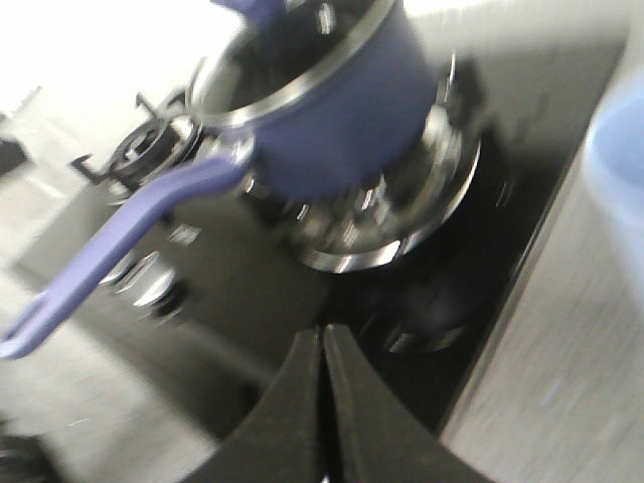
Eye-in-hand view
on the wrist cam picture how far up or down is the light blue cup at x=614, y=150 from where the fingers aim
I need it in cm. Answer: 2.7 centimetres up
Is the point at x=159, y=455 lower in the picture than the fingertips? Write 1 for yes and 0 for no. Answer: 1
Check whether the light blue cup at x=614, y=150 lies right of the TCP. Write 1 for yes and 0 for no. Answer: 1
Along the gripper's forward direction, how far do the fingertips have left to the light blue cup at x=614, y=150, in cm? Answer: 11.8 centimetres
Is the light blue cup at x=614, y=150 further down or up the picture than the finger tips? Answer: up
